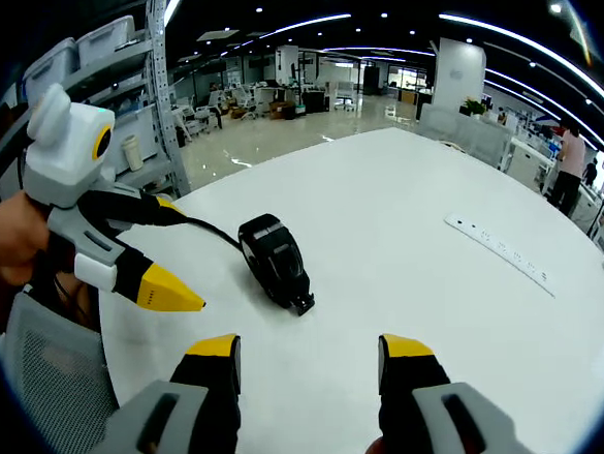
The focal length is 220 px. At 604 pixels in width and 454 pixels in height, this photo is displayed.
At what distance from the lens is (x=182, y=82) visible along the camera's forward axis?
4.443m

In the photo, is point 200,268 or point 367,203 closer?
point 200,268

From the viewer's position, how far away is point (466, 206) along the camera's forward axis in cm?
39.1

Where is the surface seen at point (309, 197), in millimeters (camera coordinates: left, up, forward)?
(-14, 58, 420)

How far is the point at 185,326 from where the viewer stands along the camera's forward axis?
0.217 m

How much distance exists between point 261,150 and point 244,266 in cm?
292.6

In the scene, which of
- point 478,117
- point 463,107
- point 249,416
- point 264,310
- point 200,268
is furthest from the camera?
point 463,107

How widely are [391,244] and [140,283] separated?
31.4cm

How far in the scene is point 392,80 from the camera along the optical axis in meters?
5.028

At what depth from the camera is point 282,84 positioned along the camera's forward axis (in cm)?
456.0

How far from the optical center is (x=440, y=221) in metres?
0.349

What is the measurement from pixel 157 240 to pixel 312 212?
0.294m

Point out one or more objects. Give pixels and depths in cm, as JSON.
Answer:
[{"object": "tape measure", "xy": [276, 262], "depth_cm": 20.9}]

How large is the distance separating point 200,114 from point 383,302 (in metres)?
4.836

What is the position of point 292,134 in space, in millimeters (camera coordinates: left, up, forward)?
(168, 1545, 3442)

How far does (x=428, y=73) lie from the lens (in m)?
4.116

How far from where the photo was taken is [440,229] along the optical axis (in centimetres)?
33.3

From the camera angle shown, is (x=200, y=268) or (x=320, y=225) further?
(x=320, y=225)
